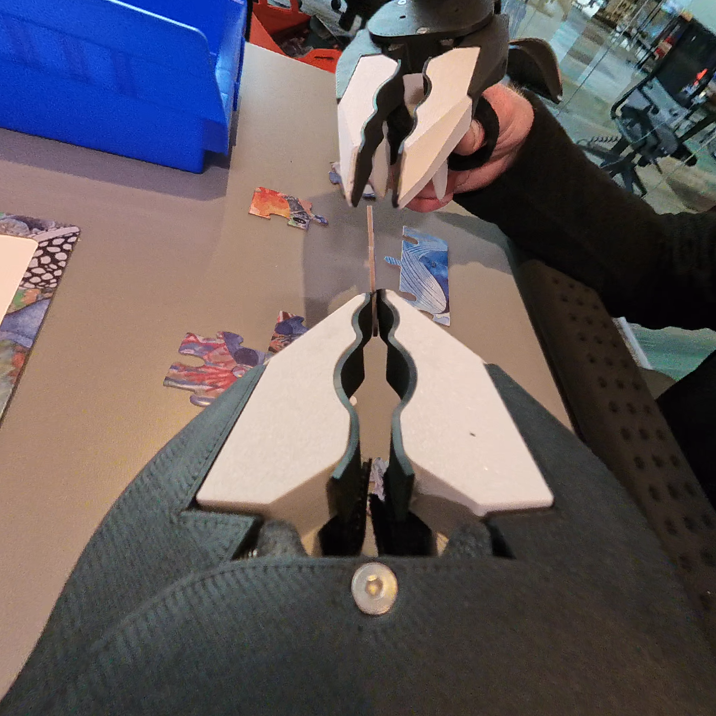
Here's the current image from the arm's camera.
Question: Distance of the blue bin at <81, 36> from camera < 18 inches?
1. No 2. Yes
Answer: 2

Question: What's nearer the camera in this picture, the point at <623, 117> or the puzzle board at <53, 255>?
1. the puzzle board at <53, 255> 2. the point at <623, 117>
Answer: 1

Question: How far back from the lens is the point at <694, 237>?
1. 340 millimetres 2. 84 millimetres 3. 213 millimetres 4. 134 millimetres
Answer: 1

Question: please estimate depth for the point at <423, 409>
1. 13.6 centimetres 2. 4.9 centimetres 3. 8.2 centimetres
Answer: 3

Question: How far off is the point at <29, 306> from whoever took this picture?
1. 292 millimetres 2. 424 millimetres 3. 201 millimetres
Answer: 3

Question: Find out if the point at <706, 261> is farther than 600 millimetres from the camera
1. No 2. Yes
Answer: 1

